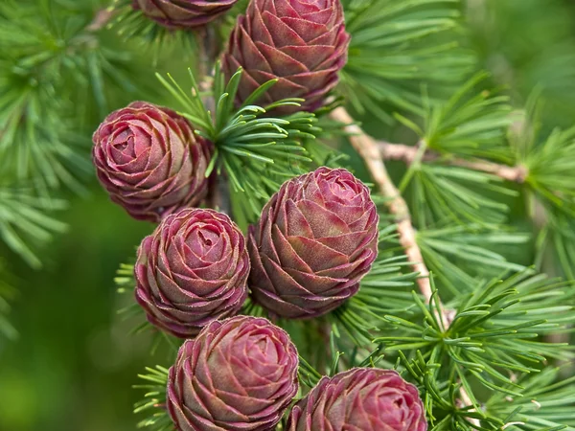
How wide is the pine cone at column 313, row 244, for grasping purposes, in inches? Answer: Approximately 1.0 in.
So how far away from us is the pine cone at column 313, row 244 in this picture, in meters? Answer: Approximately 0.171 m.
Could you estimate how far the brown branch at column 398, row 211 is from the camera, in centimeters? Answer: Approximately 21.4 cm.
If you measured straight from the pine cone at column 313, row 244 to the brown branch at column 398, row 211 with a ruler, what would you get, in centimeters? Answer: Approximately 4.7 cm.
